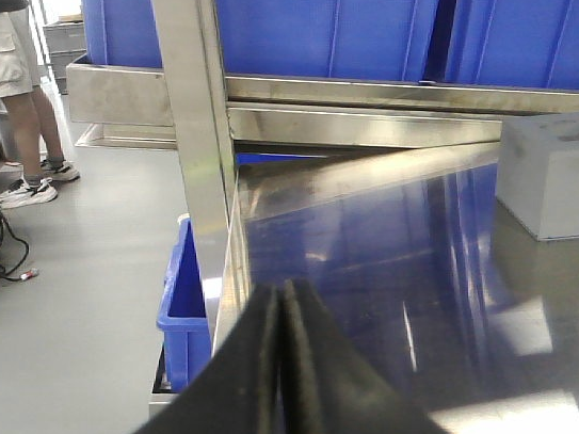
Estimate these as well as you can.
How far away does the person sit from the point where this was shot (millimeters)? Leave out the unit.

2160

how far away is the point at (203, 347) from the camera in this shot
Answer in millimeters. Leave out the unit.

842

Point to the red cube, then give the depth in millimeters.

No red cube in this image.

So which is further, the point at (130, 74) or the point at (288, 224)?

point at (130, 74)

